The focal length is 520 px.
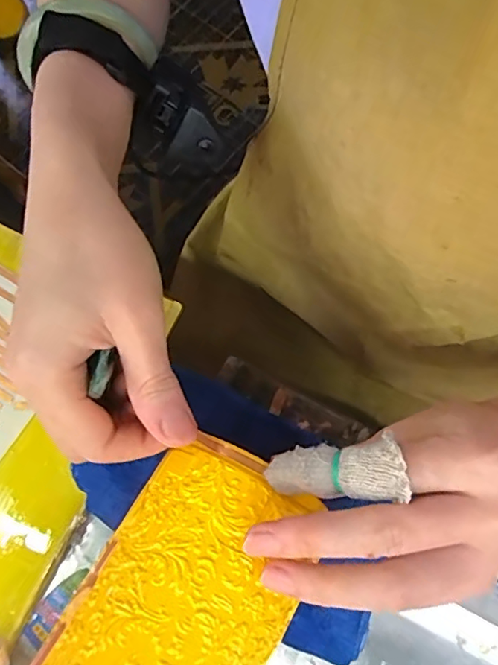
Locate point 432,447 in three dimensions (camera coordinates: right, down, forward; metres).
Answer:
(0.072, 0.045, 0.199)

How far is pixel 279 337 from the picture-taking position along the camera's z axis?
503 mm

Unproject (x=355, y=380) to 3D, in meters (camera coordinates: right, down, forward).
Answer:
(0.102, 0.047, 0.490)

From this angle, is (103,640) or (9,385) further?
(9,385)

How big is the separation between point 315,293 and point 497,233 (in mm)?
181

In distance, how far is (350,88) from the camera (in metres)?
0.206

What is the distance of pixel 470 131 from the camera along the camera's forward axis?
168mm

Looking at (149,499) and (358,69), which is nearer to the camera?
(358,69)

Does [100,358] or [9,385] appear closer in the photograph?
[100,358]

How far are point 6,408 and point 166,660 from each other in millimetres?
217

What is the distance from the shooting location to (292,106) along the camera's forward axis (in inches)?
10.15

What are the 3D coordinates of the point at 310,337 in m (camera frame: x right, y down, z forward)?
(0.061, 0.006, 0.505)

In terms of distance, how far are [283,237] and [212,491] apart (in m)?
0.194

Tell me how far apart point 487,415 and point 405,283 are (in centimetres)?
7.6

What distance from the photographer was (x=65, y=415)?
0.225 metres

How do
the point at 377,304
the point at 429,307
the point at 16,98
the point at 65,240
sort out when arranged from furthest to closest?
the point at 16,98
the point at 377,304
the point at 429,307
the point at 65,240

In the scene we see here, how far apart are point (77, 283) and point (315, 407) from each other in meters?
0.176

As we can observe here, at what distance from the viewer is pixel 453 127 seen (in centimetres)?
17.1

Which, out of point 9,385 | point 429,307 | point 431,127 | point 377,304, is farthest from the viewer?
point 9,385

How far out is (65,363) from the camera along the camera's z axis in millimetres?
219

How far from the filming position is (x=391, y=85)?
18.6 centimetres

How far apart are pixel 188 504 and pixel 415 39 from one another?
19.2cm

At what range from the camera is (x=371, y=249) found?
26.2 centimetres
